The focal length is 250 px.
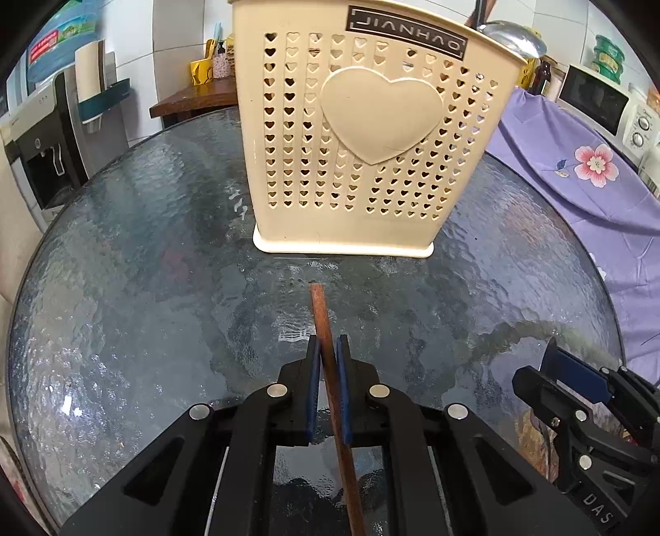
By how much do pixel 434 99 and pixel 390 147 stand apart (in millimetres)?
34

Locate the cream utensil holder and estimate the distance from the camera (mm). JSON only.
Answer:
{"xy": [363, 165], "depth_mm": 119}

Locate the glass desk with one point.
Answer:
(124, 256)

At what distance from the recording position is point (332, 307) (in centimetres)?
14.9

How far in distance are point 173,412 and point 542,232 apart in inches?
16.36

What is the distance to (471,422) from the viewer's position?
5.7 centimetres

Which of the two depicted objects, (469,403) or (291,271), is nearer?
(469,403)

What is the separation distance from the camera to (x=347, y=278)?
16.3 centimetres

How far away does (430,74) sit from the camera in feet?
0.251

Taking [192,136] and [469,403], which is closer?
[469,403]

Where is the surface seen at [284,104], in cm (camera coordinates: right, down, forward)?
(-2.0, -7.5, 9.0)

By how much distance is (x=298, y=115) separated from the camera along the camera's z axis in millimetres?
95

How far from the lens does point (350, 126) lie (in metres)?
0.100

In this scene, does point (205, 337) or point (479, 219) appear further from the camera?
point (479, 219)

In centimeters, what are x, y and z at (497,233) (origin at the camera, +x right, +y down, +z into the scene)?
(17.7, -4.6, 22.1)

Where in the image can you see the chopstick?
[321, 313]

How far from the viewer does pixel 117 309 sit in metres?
0.126

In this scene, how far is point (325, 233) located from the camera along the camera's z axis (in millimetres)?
160

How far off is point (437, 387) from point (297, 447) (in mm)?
82

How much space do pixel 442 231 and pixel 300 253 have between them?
127 mm
